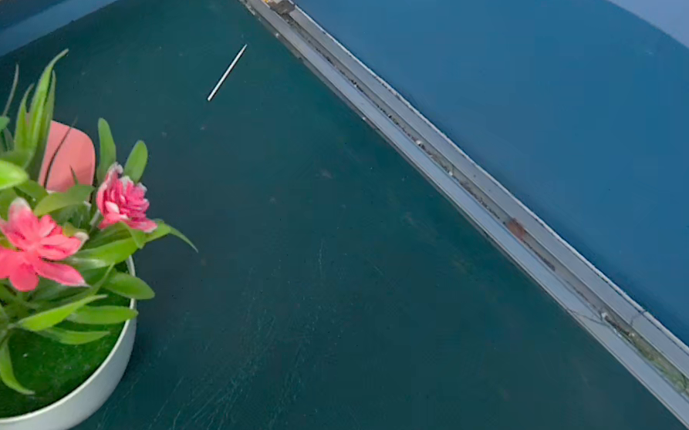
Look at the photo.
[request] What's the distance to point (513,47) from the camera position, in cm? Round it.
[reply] 35cm or so.
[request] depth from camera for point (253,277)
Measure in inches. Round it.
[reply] The camera is 12in from point (253,277).
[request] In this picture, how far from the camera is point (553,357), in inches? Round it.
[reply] Approximately 11in.
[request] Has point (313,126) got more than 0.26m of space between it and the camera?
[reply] Yep.
